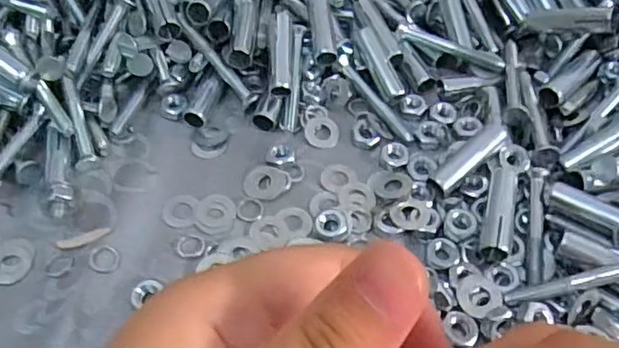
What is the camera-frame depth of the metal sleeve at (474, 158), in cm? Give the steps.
Opposite edges: (436, 184), (505, 126)
Actual span across the line of sight: about 3.9 cm
Apparent span = sqrt((505 - 436)^2 + (184 - 126)^2) = 90 px
Focal length: about 590 px
Depth = focal length * actual span / apparent span = 590 * 3.9 / 90 = 25.6 cm
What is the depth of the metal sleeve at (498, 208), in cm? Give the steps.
Opposite edges: (503, 167), (493, 260)
Actual span across the line of sight: about 3.8 cm
Apparent span = sqrt((503 - 493)^2 + (260 - 167)^2) = 94 px
Depth = focal length * actual span / apparent span = 590 * 3.8 / 94 = 23.9 cm
